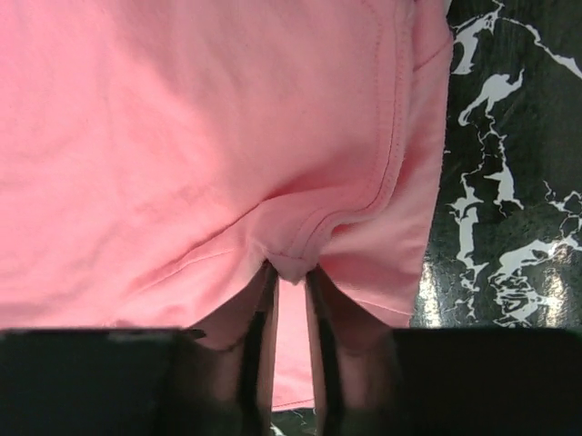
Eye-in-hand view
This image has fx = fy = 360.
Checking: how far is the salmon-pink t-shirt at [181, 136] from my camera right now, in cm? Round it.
15cm

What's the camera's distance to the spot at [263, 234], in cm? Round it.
15cm

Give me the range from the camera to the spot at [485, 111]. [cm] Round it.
12cm

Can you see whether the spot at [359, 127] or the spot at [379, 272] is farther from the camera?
the spot at [379, 272]

